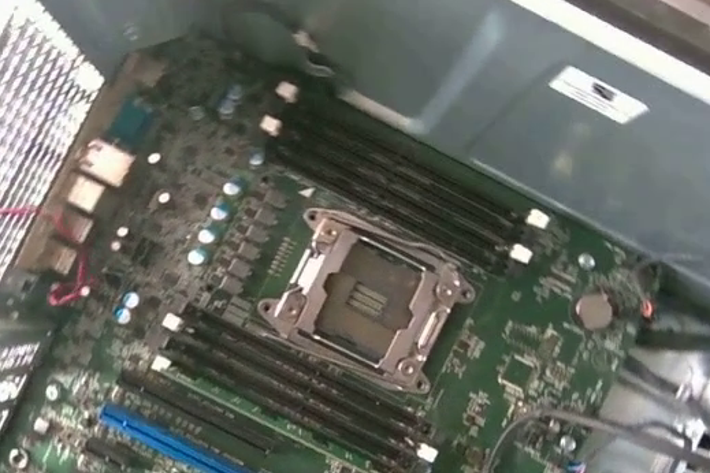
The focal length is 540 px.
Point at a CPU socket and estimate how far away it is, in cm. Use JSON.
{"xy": [371, 295], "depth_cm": 29.7}
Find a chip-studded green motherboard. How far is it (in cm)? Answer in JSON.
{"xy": [515, 350], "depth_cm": 30.0}
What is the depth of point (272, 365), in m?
0.294
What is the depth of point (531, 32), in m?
0.177
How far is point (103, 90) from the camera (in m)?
0.262
